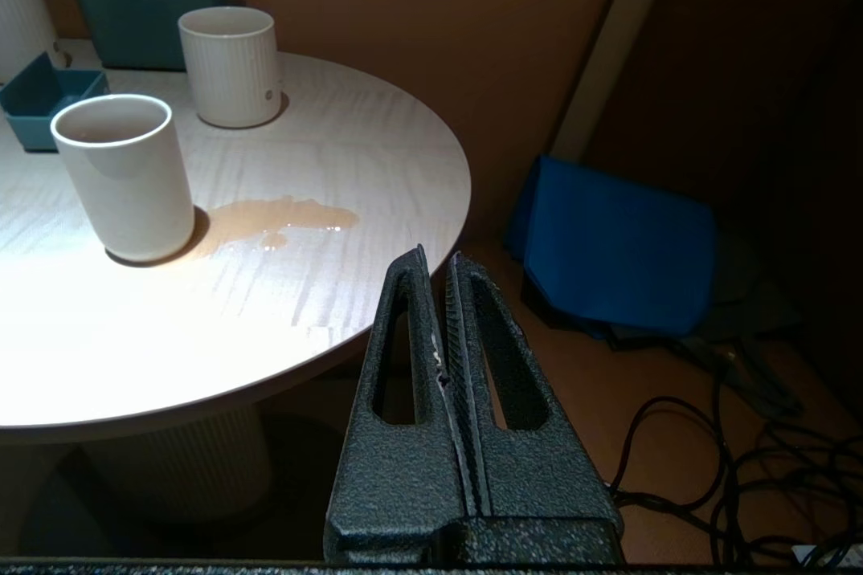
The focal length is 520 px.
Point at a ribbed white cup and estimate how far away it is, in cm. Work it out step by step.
Pixel: (231, 66)
Edges: (188, 74), (279, 59)
Size in the image = √((279 - 188)² + (74 - 59)²) = 92 px
True size ≈ 9.0 cm
Depth = focal length · true size / size in the image = 520 · 9.0 / 92 = 50.9 cm
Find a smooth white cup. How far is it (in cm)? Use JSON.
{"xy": [122, 177], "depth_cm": 32.0}
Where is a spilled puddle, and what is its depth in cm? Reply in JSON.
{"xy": [279, 218], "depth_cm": 42.8}
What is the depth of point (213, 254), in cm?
39.0
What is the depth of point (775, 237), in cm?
79.0
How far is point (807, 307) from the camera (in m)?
0.74
